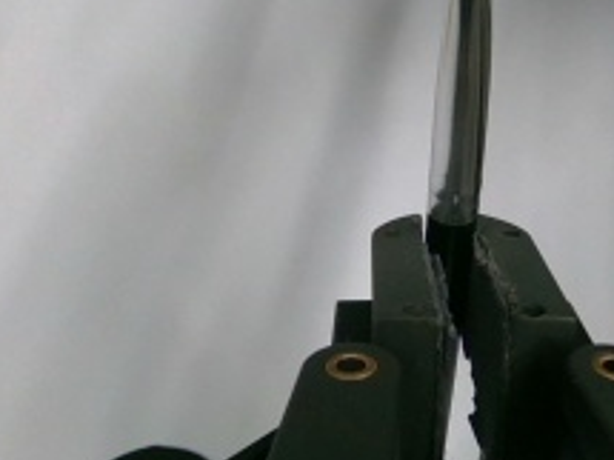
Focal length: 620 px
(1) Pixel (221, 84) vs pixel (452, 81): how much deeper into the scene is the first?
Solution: Just about 16.8 cm.
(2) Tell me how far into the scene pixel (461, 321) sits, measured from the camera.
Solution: Its depth is about 10.4 cm.
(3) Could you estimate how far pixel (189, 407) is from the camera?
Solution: About 20.4 cm.
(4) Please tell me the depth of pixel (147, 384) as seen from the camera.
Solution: It's 20.8 cm away.
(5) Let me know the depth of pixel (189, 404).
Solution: Roughly 20.5 cm from the viewpoint.
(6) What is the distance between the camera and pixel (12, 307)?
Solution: The camera is 22.1 cm from pixel (12, 307).
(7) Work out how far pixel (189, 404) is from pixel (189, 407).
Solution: It's about 0.1 cm.
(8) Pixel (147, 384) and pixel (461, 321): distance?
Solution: It's about 13.3 cm.
